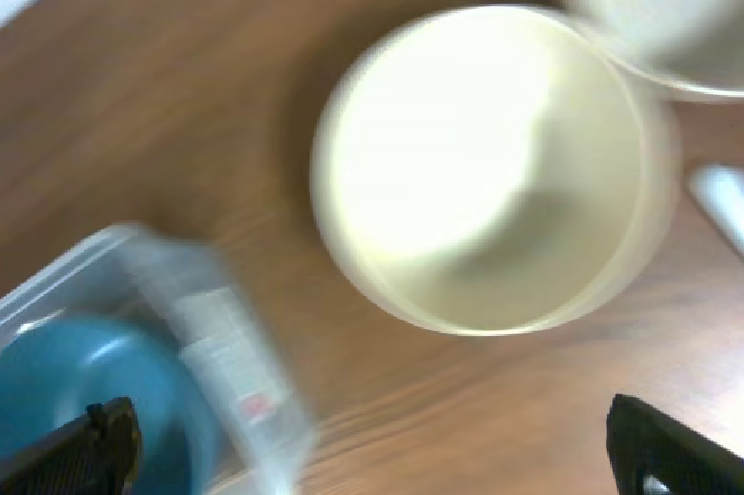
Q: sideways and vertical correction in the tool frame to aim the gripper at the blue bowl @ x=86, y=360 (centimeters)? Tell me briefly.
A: It's 20.4cm left and 14.0cm down in the gripper's frame.
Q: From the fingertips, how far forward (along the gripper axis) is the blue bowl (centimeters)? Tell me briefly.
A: Still 20.0cm.
